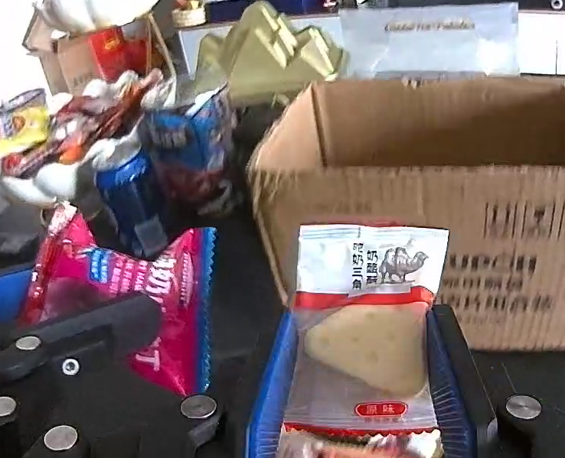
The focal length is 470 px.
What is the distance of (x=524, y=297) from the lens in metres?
0.262

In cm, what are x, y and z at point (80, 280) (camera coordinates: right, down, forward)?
(-7.0, 1.8, 15.2)

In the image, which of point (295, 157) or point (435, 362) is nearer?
point (435, 362)

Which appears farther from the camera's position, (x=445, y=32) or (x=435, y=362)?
(x=445, y=32)

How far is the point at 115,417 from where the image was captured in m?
0.340

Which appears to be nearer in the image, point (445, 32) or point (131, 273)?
point (131, 273)

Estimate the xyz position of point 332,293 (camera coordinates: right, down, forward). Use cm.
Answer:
(1.4, 1.8, 13.0)

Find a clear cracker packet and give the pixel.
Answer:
(364, 320)

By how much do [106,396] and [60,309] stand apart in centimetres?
24.3

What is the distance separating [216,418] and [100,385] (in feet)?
1.111

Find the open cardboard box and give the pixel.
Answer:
[448,216]

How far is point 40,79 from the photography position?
2.213m

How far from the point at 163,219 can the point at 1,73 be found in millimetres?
2121

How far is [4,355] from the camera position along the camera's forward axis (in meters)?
0.097

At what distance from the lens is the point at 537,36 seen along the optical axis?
1.152m

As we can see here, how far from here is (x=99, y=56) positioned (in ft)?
7.682

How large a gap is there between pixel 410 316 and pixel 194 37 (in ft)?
5.494

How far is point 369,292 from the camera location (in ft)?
0.412

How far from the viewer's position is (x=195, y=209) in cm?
51.8
